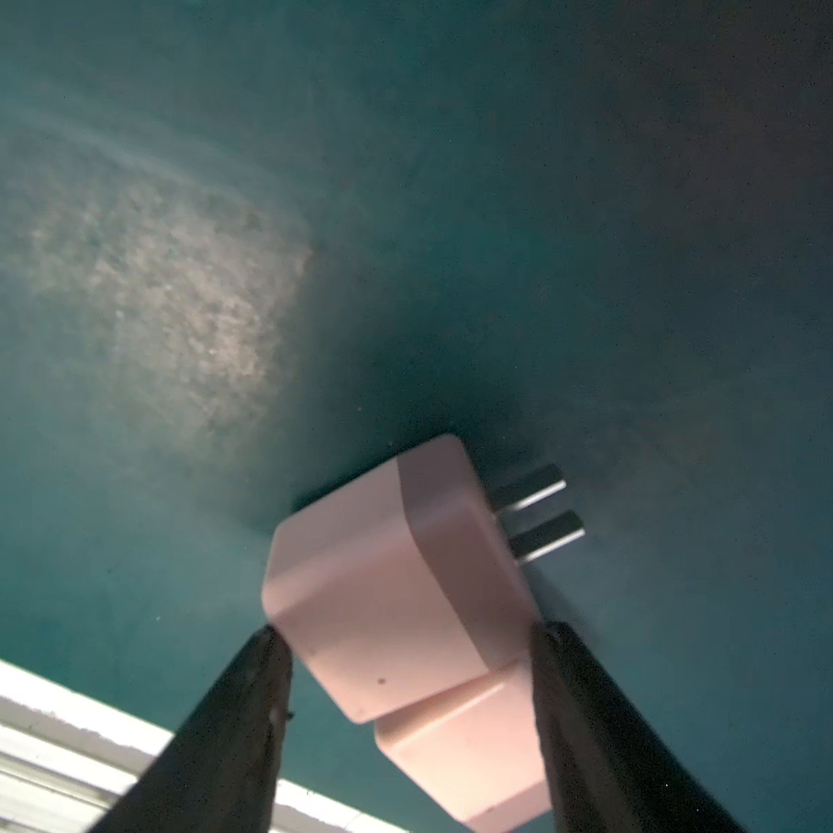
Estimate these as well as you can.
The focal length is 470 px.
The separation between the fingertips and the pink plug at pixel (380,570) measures 0.9 in.
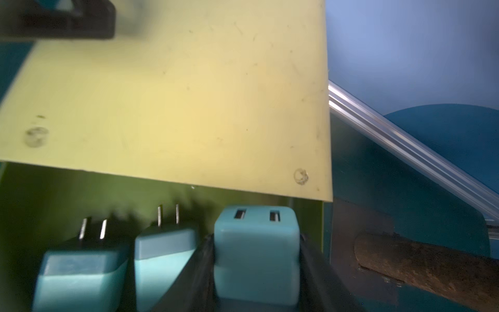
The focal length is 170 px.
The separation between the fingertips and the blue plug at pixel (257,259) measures 0.6 in.
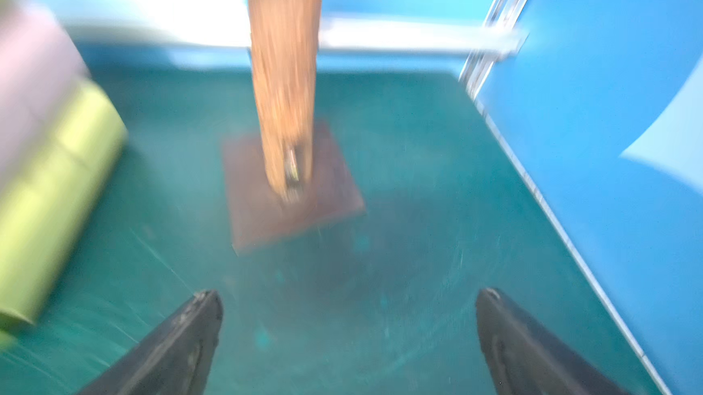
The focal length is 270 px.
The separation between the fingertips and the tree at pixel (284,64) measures 6.3 in.
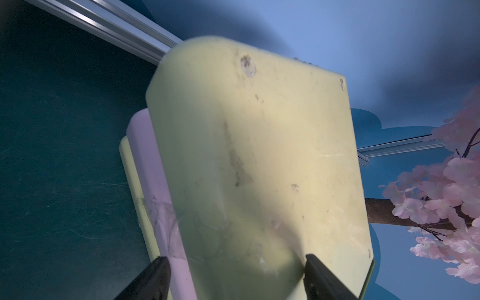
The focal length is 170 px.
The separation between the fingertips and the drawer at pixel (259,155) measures 2.0 in.
